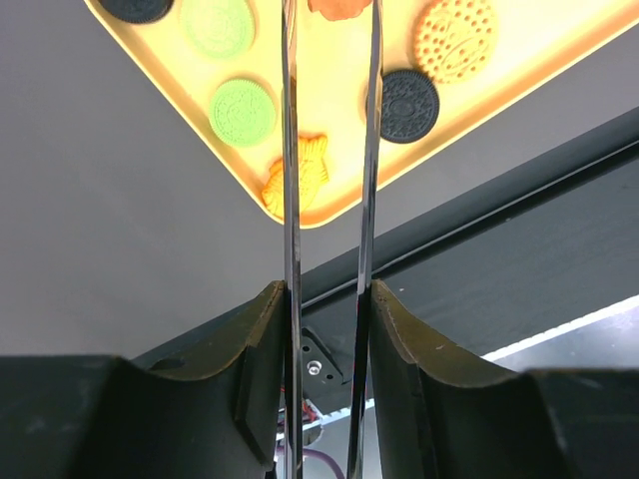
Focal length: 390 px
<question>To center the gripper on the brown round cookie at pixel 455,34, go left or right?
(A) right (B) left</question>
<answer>A</answer>
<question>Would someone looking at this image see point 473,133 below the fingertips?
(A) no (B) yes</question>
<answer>A</answer>
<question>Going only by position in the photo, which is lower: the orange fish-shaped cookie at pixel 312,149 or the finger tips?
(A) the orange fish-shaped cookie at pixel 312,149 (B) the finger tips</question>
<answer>B</answer>
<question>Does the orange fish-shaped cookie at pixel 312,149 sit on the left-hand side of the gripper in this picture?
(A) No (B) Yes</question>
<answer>B</answer>
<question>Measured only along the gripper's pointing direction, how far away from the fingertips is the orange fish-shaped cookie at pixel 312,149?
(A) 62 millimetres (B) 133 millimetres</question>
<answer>B</answer>
